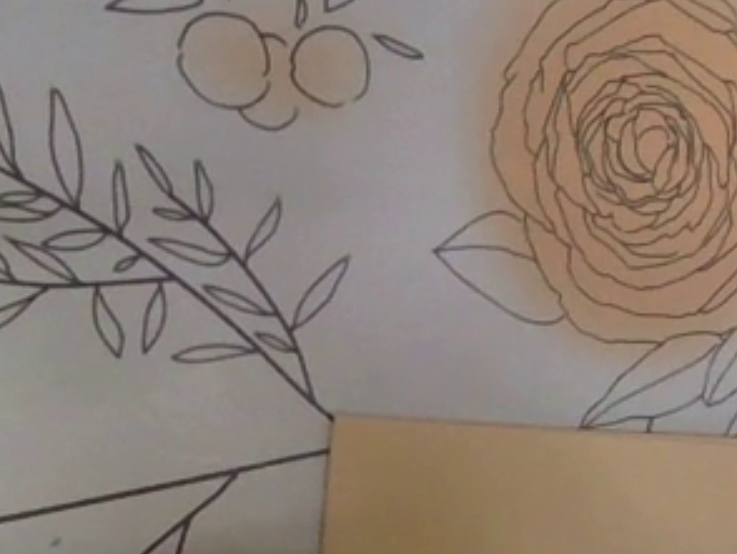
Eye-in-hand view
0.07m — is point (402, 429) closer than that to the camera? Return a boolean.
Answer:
False
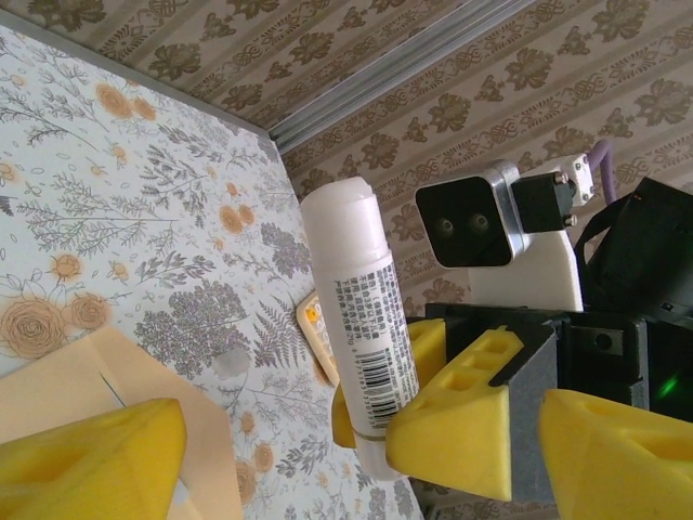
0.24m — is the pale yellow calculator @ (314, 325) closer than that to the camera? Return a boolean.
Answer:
False
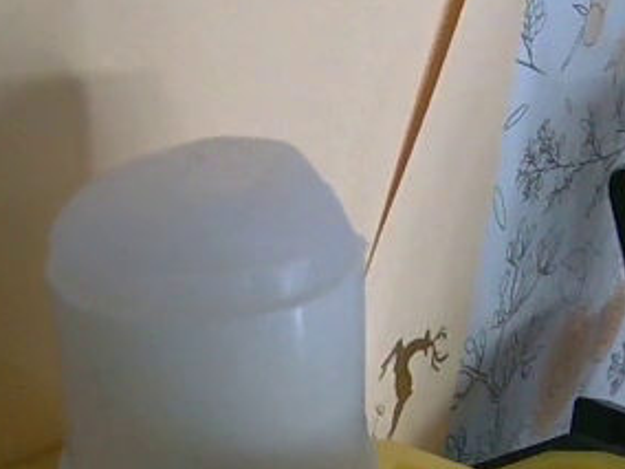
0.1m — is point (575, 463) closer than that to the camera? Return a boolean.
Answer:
False
